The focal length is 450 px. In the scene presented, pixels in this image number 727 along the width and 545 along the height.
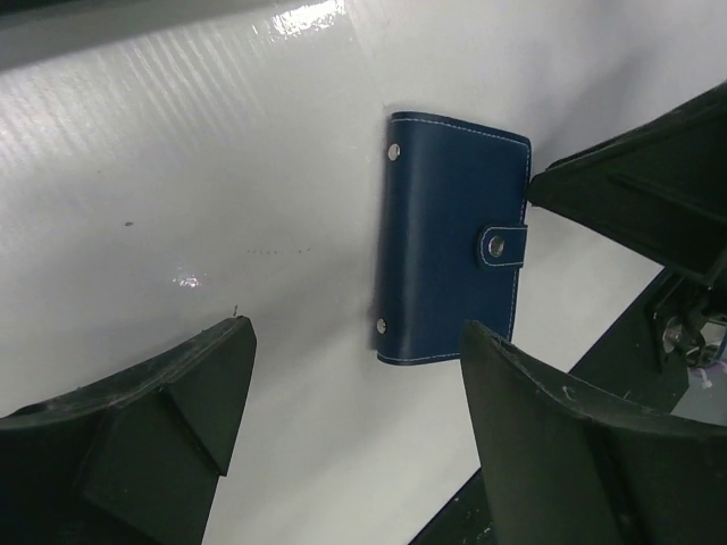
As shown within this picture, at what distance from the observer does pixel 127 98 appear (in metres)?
0.133

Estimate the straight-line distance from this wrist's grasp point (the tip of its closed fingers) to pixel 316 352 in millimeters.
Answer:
42

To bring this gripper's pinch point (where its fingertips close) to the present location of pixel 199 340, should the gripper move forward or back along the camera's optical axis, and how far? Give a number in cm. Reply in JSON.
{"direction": "back", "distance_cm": 3.3}

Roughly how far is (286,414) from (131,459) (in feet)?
0.359

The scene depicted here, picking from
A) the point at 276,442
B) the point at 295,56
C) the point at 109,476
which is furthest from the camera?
the point at 276,442

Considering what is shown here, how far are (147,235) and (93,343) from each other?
3.8 centimetres

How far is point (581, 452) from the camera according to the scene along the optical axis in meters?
0.063

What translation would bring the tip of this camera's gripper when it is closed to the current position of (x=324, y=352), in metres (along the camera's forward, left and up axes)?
(0.037, 0.014, -0.016)

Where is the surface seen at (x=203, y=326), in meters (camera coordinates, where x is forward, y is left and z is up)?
(0.158, 0.058, -0.018)

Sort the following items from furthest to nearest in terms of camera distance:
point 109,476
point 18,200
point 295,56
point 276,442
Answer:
point 276,442 > point 295,56 > point 18,200 > point 109,476

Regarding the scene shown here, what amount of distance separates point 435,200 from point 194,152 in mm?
95

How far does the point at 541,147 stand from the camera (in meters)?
0.238

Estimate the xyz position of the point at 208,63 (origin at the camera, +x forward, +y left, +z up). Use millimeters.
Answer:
(144, 52, 70)

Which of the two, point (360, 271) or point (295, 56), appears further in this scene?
point (360, 271)

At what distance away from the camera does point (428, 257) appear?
0.619 feet

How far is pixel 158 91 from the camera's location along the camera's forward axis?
13.7 cm

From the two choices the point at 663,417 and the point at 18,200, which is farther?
the point at 18,200

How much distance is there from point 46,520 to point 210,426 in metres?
0.052

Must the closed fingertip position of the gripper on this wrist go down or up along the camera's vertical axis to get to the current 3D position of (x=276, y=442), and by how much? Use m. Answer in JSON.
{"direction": "down", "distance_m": 0.052}

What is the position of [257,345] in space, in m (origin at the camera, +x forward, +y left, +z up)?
(0.170, 0.042, -0.026)

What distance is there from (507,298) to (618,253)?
0.133 metres

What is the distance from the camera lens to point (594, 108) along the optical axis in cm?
25.7

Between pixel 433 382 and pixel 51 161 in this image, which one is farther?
pixel 433 382

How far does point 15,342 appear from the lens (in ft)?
0.422

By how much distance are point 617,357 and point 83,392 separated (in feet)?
1.104

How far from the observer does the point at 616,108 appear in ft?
0.881

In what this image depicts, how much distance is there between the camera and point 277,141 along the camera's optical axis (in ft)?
0.527
